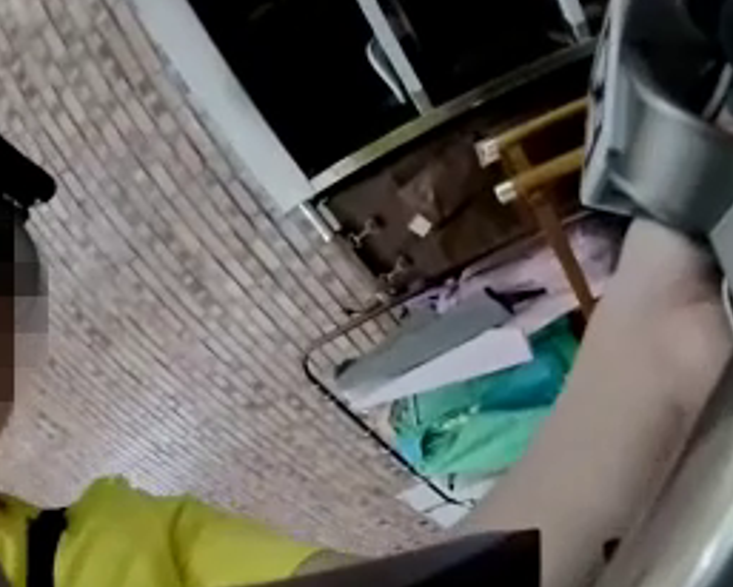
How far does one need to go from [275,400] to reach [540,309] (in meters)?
1.185

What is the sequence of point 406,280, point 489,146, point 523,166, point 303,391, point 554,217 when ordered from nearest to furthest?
1. point 554,217
2. point 523,166
3. point 489,146
4. point 406,280
5. point 303,391

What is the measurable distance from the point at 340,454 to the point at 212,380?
2.036 ft

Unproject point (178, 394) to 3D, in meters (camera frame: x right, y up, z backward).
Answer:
(-0.780, -0.389, -1.859)

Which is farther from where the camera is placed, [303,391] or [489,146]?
[303,391]

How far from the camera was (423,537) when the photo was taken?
2.324 meters

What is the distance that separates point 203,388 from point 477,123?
1.534m

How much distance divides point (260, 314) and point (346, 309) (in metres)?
0.298

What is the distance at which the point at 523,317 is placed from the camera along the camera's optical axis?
0.998 metres

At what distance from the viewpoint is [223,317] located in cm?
160.3

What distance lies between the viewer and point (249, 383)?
1.764m

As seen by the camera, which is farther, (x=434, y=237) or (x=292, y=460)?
(x=292, y=460)

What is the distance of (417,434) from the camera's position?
4.311ft

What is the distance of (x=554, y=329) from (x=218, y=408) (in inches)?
55.70

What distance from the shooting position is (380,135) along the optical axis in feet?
2.407

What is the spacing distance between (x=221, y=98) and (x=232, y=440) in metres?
1.596

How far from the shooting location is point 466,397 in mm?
1240

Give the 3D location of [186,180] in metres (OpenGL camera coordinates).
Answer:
(-0.536, 0.320, -1.349)

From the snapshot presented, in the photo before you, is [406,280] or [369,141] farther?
[406,280]

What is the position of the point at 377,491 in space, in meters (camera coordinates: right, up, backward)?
(0.005, -0.962, -2.092)

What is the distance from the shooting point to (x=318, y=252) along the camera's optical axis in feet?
4.622

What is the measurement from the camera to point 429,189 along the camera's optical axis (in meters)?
0.755

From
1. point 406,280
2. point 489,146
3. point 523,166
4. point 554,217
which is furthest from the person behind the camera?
point 406,280
